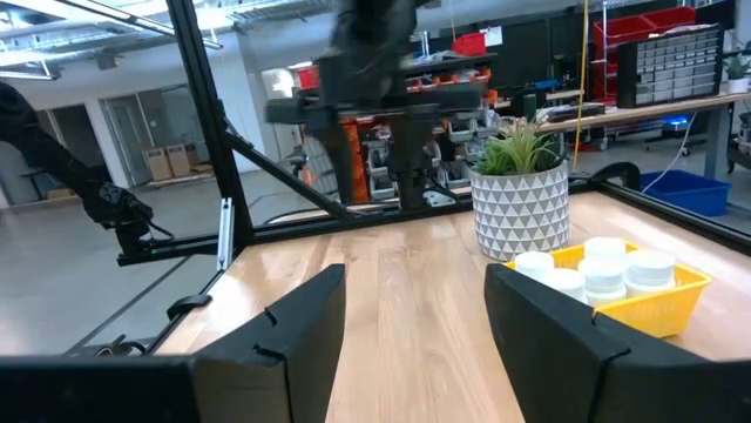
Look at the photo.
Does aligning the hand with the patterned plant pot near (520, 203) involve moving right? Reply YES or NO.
YES
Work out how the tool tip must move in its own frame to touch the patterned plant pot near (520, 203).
17 cm to the right, 11 cm down and 38 cm forward
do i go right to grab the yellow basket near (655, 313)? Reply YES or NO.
YES
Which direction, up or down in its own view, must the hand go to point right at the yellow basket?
down
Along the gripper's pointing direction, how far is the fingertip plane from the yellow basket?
17 cm
